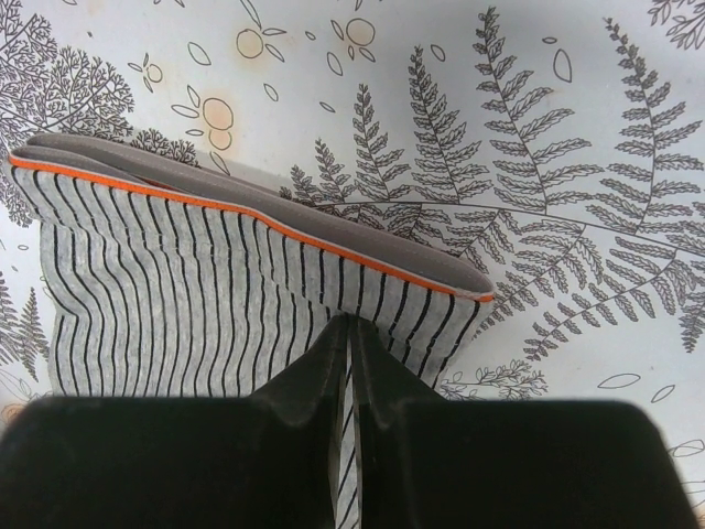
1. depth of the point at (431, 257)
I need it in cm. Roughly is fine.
Roughly 14 cm.
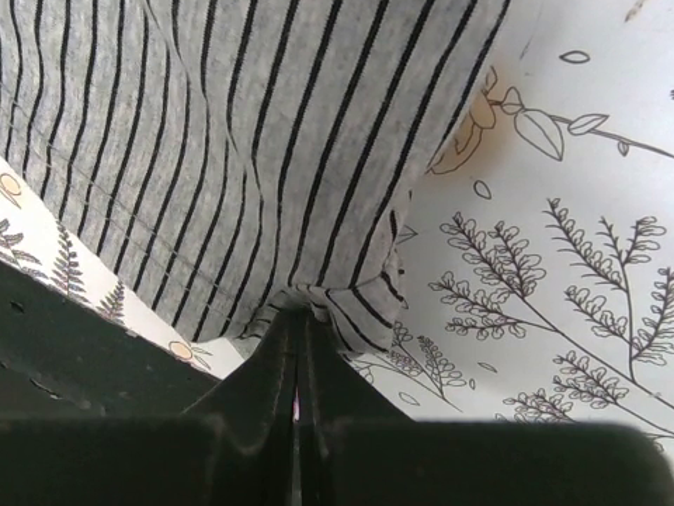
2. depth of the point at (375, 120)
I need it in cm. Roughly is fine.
Roughly 11 cm.
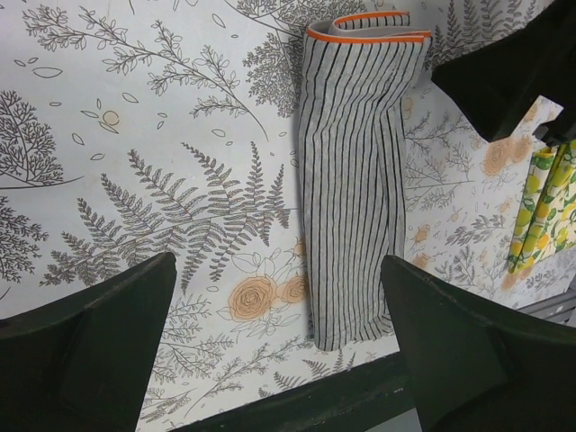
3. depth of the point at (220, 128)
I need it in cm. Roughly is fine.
Roughly 21 cm.
